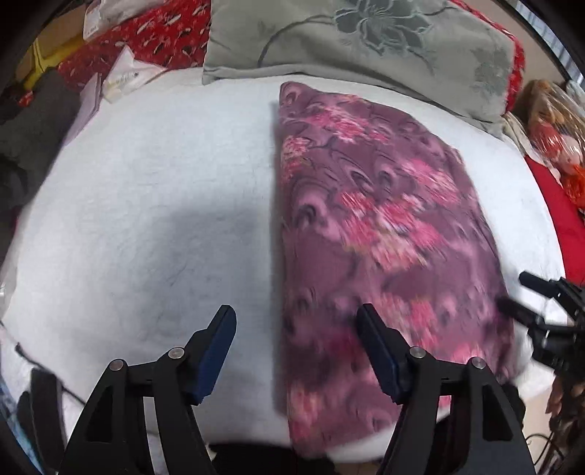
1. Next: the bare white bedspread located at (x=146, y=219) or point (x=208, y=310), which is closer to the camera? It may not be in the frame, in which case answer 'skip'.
Pretty sure it's point (x=208, y=310).
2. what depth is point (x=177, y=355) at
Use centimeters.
Roughly 7.2 centimetres.
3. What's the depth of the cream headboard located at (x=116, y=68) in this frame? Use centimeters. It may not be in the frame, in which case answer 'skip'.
skip
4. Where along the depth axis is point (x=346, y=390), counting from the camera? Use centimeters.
10.5 centimetres from the camera.
